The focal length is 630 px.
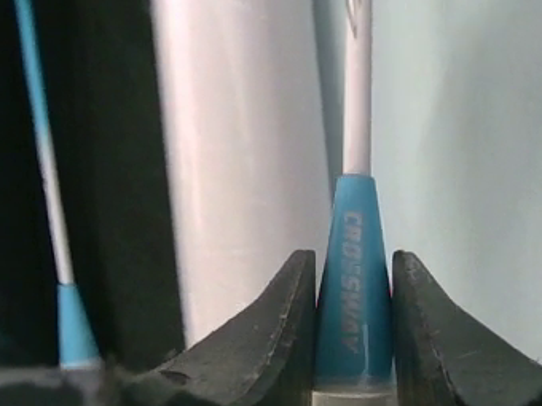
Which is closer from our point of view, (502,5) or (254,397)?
(254,397)

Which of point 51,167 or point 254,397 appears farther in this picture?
point 51,167

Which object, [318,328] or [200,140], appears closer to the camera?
[318,328]

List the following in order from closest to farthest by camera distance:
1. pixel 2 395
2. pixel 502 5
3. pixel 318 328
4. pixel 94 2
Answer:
pixel 2 395, pixel 318 328, pixel 502 5, pixel 94 2

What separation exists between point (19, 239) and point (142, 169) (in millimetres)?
72

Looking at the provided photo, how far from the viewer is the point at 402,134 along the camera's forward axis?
24.9cm

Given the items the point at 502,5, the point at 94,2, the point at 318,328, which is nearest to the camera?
the point at 318,328

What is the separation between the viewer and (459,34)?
0.753ft

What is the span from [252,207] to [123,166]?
0.128 m

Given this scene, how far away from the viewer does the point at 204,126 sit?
0.234 metres

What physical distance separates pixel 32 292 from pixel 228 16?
0.193 m

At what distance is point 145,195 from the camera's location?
33.6 cm

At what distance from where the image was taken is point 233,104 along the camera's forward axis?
232 mm

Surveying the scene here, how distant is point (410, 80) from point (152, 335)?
19.6 cm

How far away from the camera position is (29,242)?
344 mm

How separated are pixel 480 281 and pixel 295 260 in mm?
120

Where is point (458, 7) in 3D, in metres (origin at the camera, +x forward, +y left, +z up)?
(0.229, -0.071, 0.075)

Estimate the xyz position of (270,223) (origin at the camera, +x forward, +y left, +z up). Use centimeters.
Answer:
(23.4, 0.0, -0.8)

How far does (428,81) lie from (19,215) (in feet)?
0.724

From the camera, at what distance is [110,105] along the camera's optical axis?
0.337 metres

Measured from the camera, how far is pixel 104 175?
1.124 feet

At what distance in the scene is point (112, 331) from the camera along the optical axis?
0.353m

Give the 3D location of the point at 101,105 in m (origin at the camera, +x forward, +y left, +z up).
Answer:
(0.338, 0.087, 0.051)
